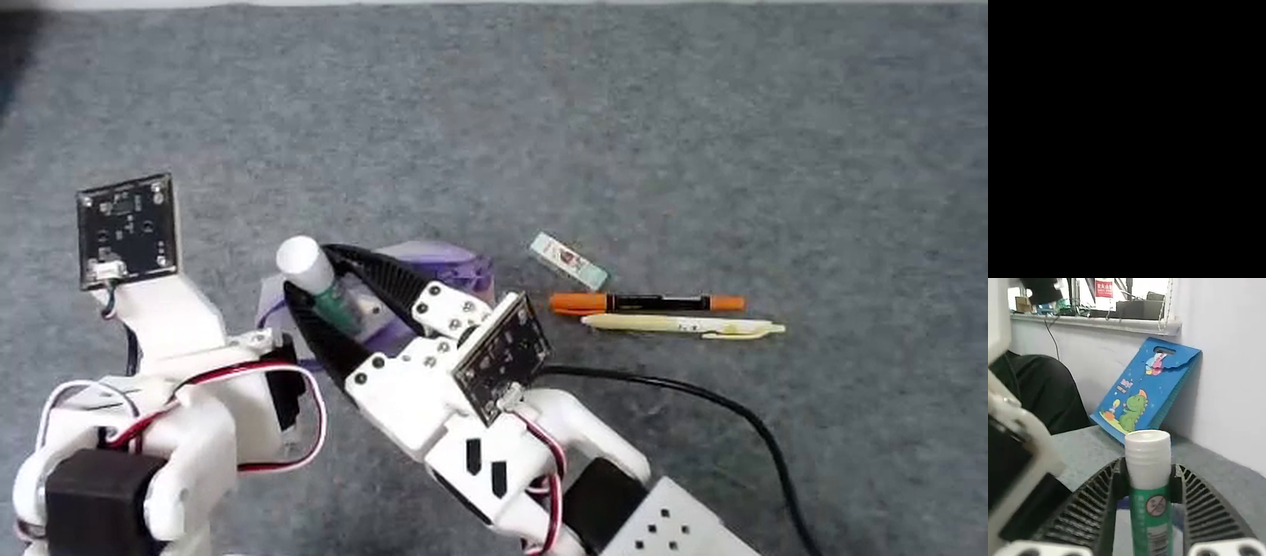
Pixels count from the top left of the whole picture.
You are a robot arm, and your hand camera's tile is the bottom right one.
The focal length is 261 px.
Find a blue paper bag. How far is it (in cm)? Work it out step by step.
Location: (1147, 394)
Edges: (1113, 436), (1180, 344)
Span in the image = √((1180 - 1113)² + (436 - 344)²) = 114 px
Physical span ≈ 28.9 cm
Depth = focal length × physical span / span in the image = 261 × 28.9 / 114 = 66.2 cm
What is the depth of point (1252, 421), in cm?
52.4
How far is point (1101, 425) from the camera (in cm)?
72.5
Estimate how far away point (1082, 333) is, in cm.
116.7
